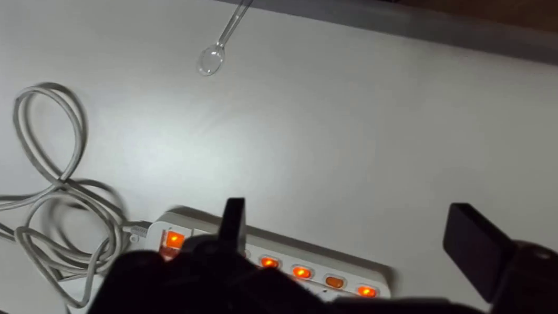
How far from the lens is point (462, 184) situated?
0.476m

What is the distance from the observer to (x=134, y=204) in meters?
0.519

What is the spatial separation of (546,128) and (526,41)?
10.2 cm

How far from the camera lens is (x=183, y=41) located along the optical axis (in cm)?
47.0

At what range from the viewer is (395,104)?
1.519 ft

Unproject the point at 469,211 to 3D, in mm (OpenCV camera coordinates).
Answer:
(73, 21, 148)

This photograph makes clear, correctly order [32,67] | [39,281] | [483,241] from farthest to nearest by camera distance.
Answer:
[39,281] > [32,67] > [483,241]

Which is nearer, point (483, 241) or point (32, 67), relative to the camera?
point (483, 241)

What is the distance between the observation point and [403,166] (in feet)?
1.565

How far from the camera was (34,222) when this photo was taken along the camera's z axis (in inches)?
21.18

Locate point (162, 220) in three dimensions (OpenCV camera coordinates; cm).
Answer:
(-14.8, 8.1, 48.4)

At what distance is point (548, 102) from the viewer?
1.470ft

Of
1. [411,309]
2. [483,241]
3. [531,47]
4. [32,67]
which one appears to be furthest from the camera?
[32,67]

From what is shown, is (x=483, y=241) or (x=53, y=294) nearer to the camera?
(x=483, y=241)

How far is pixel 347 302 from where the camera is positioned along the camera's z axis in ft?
0.318

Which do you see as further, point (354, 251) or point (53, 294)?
point (53, 294)

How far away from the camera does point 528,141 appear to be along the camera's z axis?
1.506ft

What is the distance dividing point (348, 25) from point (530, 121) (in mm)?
240

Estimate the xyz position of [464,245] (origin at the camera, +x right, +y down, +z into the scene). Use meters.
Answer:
(0.071, 0.034, 0.147)

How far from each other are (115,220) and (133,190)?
5.3 centimetres

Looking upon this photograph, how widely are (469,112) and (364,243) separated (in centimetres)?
20.5

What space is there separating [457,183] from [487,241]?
376 millimetres

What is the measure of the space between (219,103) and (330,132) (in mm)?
142
